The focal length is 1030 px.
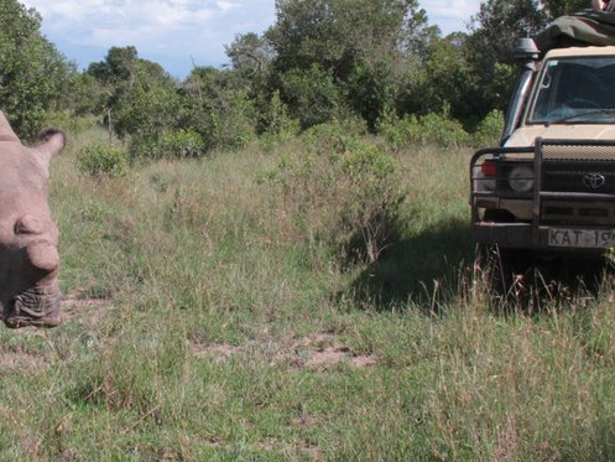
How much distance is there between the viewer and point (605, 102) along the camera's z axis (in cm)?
902

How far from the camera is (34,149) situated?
6667 mm

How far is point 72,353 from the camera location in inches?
280

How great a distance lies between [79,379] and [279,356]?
5.20 feet

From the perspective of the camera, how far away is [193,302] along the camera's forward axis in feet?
28.4

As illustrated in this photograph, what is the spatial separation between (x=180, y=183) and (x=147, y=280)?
16.1 feet

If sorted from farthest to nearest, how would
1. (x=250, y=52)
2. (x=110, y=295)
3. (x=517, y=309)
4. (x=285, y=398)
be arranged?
(x=250, y=52) > (x=110, y=295) > (x=517, y=309) > (x=285, y=398)

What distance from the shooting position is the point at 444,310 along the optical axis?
8097 millimetres

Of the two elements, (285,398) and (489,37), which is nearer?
(285,398)

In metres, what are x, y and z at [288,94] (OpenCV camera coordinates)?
(-0.52, -3.75, 28.28)

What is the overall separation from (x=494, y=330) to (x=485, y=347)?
1.07 ft

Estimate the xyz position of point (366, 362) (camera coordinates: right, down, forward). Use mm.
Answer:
(407, 910, 7341)

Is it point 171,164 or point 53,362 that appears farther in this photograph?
point 171,164

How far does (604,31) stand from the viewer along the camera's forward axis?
9.94m

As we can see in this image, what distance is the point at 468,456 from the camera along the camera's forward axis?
5.10 metres

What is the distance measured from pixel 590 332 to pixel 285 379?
2142mm

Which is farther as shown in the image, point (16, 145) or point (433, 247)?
point (433, 247)

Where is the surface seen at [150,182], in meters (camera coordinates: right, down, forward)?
(-2.24, -0.69, 14.57)

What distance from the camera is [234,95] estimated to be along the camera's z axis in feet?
69.6

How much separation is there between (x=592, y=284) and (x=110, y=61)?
51886 millimetres

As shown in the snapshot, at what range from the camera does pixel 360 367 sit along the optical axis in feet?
23.5

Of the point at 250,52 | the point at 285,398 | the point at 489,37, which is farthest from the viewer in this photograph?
the point at 250,52

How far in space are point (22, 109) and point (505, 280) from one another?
1722cm
